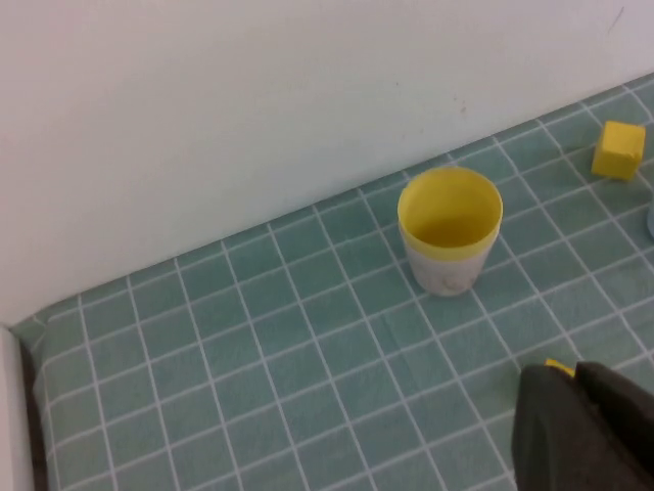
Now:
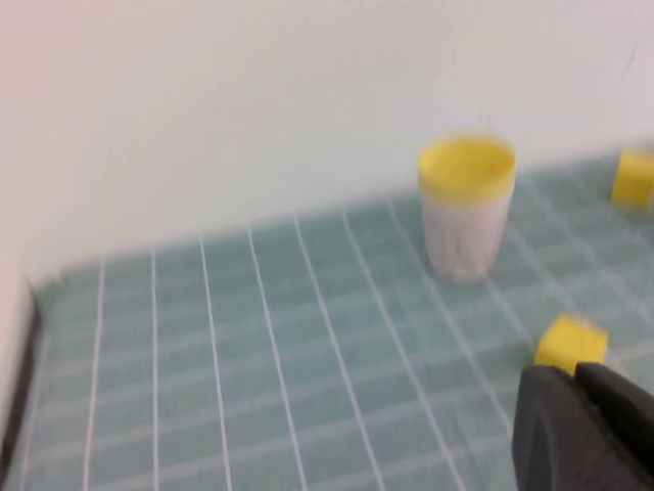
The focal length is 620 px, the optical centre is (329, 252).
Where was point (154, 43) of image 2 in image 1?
[86, 117]
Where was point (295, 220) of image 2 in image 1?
[269, 228]
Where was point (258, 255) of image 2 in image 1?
[238, 276]
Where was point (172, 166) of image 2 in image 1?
[131, 210]
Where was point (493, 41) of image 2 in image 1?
[465, 30]
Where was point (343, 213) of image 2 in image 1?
[317, 214]
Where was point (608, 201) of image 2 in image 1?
[588, 170]
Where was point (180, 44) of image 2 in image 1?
[115, 111]
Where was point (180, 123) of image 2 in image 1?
[131, 175]
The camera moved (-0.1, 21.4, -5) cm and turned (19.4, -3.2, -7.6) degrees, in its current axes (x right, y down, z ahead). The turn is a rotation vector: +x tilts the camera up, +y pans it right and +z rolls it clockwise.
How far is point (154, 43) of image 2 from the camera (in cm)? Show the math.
Same point in image 1: (86, 117)
Lens distortion: small
With the camera's turn undone = (86, 117) rotated by (-19.4, 3.2, 7.6) degrees = (136, 302)
Disparity in y = 302 - 43 = 259 px
Pixels from centre = 302 - 252 = 50 px
Depth = (focal length · move down - pixels from centre · move ahead) / disparity = (620 · 21.4 - 50 · (-5)) / 259 = (13268 - (-250)) / 259 = 13518 / 259 = 52.2 cm
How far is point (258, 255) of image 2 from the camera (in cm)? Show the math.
Same point in image 1: (238, 276)
Lens distortion: small
With the camera's turn undone = (238, 276) rotated by (-19.4, 3.2, 7.6) degrees = (251, 485)
Disparity in y = 485 - 255 = 230 px
Pixels from centre = 485 - 252 = 233 px
Depth = (focal length · move down - pixels from centre · move ahead) / disparity = (620 · 21.4 - 233 · (-5)) / 230 = (13268 - (-1165)) / 230 = 14433 / 230 = 62.8 cm
